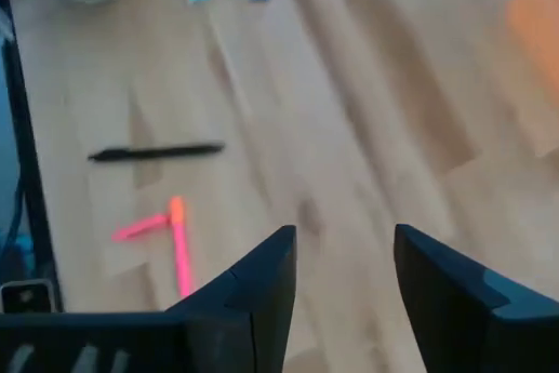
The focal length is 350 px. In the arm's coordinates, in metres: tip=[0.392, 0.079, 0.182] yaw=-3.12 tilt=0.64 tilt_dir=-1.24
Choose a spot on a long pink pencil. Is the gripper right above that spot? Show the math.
Long pink pencil: pixel (176, 205)
Spot straight below the gripper: (381, 256)
Offset right in the picture ≈ -0.187 m
Offset up in the picture ≈ 0.046 m
Picture right, in the arm's axes = (cos(yaw), sin(yaw)) = (cos(-3.12), sin(-3.12)) = (-1.000, -0.022)
Picture up, in the arm's axes = (-sin(yaw), cos(yaw)) = (0.022, -1.000)
Move = offset right · picture right + offset up · picture up = -0.187 · (-1.000, -0.022) + 0.046 · (0.022, -1.000) = (0.188, -0.042) m
Target = tip + move = (0.392, 0.079) + (0.188, -0.042) = (0.580, 0.037) m
Distance to move = √(0.188² + (-0.042)²) = 0.193 m
Lined up (within 0.02 m)? 0.193 ≥ 0.02, so no
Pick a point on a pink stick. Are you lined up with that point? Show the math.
Pink stick: pixel (155, 222)
Spot straight below the gripper: (381, 256)
Offset right in the picture ≈ -0.206 m
Offset up in the picture ≈ 0.030 m
Picture right, in the arm's axes = (cos(yaw), sin(yaw)) = (cos(-3.12), sin(-3.12)) = (-1.000, -0.022)
Picture up, in the arm's axes = (-sin(yaw), cos(yaw)) = (0.022, -1.000)
Move = offset right · picture right + offset up · picture up = -0.206 · (-1.000, -0.022) + 0.030 · (0.022, -1.000) = (0.207, -0.025) m
Target = tip + move = (0.392, 0.079) + (0.207, -0.025) = (0.599, 0.054) m
Distance to move = √(0.207² + (-0.025)²) = 0.209 m
Lined up (within 0.02 m)? 0.209 ≥ 0.02, so no
